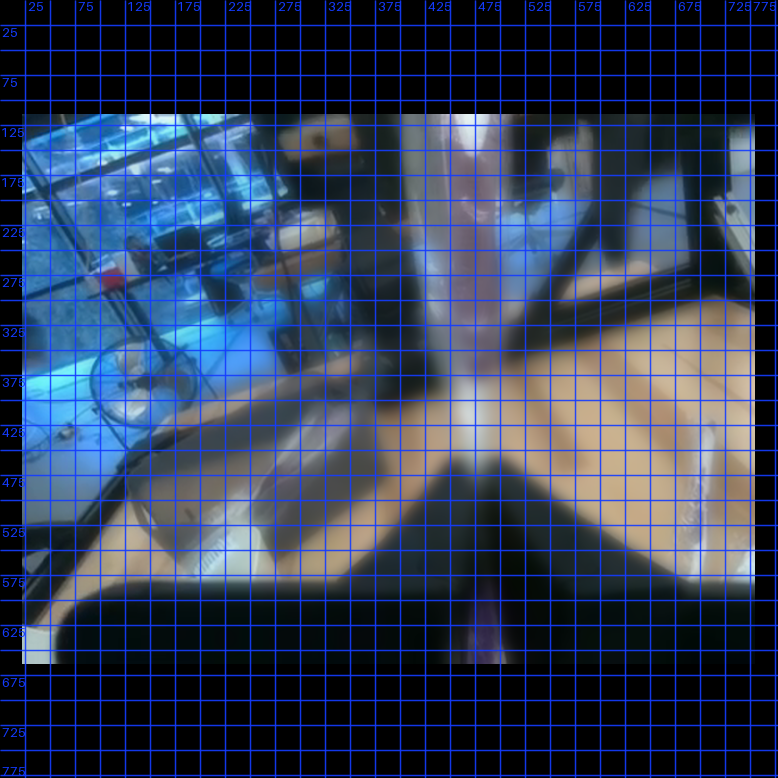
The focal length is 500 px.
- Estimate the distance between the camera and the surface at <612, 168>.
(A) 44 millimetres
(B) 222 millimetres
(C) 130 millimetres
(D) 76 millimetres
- C
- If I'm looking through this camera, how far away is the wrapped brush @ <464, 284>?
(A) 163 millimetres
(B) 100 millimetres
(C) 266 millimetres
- B
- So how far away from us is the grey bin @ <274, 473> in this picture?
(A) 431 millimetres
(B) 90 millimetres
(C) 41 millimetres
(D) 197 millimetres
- A
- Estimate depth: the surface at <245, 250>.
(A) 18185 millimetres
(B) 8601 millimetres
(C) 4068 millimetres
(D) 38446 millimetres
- C
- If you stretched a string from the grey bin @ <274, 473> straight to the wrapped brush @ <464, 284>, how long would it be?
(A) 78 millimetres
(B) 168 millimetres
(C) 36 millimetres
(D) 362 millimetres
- D
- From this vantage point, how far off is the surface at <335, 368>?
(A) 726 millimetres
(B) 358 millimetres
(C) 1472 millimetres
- A
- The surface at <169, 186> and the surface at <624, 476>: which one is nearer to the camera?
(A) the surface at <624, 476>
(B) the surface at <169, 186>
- A
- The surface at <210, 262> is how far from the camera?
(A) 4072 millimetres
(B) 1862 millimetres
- A
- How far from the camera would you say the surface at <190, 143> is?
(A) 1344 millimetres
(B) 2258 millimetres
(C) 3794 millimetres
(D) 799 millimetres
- C
